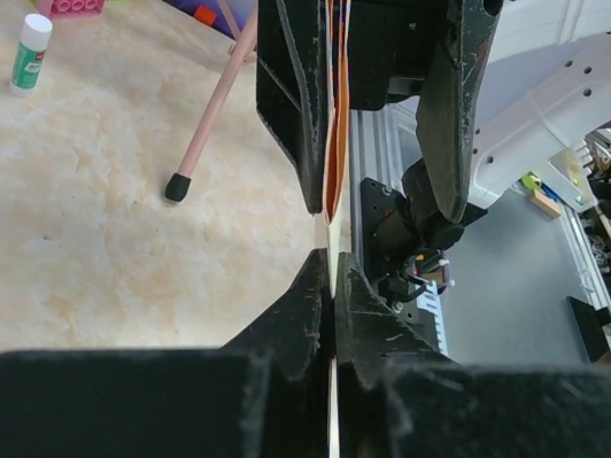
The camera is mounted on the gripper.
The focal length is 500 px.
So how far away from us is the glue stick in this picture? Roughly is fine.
396mm
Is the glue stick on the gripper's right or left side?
Left
